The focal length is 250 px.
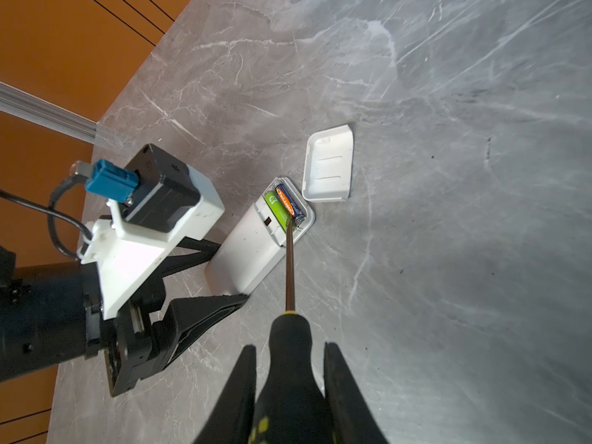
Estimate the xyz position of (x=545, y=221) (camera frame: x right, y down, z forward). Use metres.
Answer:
(0.124, 0.000, 0.128)

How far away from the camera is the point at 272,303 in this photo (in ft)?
0.712

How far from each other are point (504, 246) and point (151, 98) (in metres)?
0.569

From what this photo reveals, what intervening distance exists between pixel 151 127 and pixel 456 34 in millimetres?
468

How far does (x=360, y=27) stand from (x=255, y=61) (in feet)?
0.442

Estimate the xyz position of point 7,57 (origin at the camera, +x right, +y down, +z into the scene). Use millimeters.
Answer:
(-599, -320, 493)

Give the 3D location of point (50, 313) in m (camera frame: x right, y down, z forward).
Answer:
(-0.136, 0.048, 0.136)

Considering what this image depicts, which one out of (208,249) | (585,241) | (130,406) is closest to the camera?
(585,241)

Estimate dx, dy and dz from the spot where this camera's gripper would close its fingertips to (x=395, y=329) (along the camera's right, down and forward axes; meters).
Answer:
(0.065, 0.015, 0.063)

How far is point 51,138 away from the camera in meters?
0.606

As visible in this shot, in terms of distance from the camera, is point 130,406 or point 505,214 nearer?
point 505,214

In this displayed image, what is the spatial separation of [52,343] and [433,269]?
0.221 meters

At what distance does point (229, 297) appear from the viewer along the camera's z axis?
0.681ft

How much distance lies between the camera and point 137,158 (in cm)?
12.5

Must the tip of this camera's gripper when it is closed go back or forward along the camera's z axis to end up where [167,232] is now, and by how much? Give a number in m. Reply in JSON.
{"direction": "forward", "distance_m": 0.043}

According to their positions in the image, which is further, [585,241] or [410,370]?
[410,370]

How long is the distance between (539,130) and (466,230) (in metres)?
0.060

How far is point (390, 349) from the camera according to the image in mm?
158

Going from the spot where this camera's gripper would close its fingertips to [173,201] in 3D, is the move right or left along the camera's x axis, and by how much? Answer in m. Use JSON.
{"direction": "left", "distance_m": 0.059}

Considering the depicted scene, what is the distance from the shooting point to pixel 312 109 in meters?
0.230

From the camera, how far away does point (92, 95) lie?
1.979 ft

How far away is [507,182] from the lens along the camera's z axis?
0.139 meters

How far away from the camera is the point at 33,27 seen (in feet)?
1.479

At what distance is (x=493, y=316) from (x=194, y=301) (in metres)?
0.180

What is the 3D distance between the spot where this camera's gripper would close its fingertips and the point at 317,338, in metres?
0.100

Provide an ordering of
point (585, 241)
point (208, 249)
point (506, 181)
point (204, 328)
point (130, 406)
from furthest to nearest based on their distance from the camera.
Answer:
point (130, 406) → point (208, 249) → point (204, 328) → point (506, 181) → point (585, 241)

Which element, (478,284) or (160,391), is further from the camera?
(160,391)
